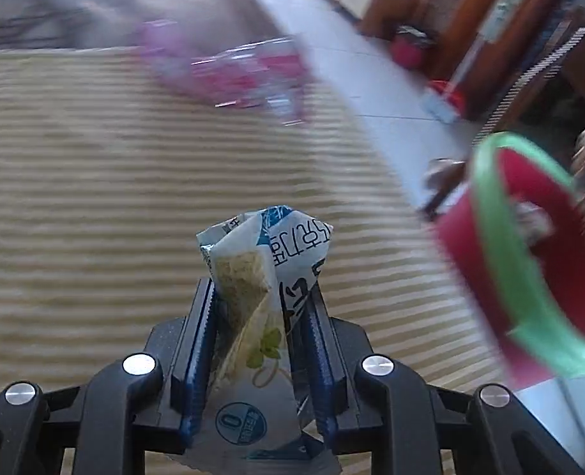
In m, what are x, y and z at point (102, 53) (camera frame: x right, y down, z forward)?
(-0.171, -0.164, 0.298)

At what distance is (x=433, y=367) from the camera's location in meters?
0.239

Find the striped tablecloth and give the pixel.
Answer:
(2, 213)

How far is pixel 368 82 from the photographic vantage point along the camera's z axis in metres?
1.990

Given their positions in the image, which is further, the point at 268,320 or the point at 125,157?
the point at 125,157

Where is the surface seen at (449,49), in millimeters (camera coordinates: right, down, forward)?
(1001, -1129, 2104)

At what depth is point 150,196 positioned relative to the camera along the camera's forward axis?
237 millimetres

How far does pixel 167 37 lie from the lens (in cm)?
24.5

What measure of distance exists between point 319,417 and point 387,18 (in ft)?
9.074

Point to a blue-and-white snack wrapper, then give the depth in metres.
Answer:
(258,264), 0.101 metres

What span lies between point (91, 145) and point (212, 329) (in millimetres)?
202

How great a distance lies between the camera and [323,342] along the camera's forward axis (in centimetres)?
9.0

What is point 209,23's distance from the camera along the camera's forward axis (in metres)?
0.386

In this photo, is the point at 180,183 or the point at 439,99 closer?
the point at 180,183

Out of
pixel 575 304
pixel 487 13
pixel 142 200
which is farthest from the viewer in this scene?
pixel 487 13

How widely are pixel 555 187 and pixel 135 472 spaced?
47.0 centimetres

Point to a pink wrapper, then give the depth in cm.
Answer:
(232,73), 28.6 cm

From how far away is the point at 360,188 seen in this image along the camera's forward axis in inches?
12.19

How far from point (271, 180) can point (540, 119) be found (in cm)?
305.6

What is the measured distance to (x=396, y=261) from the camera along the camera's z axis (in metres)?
0.279
